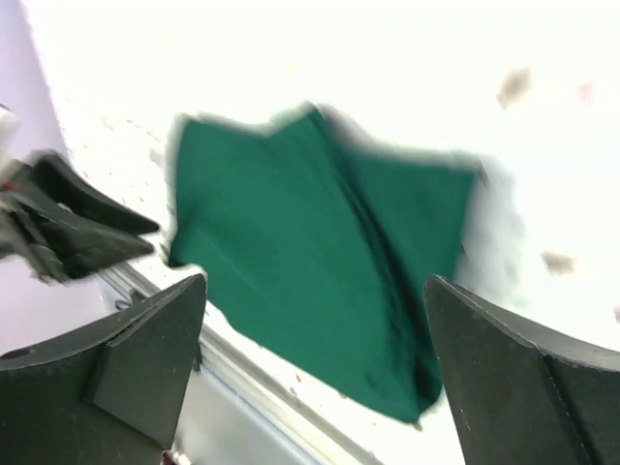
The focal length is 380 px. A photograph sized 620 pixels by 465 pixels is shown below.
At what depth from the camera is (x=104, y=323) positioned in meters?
0.096

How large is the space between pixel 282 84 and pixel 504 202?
180mm

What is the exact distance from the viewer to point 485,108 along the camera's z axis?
204mm

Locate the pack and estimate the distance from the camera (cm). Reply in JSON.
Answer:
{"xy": [320, 262], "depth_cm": 27.3}

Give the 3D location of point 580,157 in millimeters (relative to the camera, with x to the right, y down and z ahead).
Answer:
(129, -40, 185)

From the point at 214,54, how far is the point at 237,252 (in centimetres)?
17.1

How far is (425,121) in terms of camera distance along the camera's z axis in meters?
0.228

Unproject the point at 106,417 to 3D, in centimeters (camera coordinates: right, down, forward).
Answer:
(-4.5, 3.8, 8.1)

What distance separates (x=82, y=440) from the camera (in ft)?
0.240

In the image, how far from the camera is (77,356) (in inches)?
2.85

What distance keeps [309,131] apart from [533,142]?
0.134 meters

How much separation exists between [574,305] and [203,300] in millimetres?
201

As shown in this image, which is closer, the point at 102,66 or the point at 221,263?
the point at 221,263

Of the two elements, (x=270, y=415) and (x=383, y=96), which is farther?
(x=270, y=415)

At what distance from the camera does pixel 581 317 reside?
213 millimetres

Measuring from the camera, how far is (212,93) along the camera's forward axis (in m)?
0.346

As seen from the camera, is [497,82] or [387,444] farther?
[387,444]

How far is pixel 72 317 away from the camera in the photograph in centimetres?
82.4
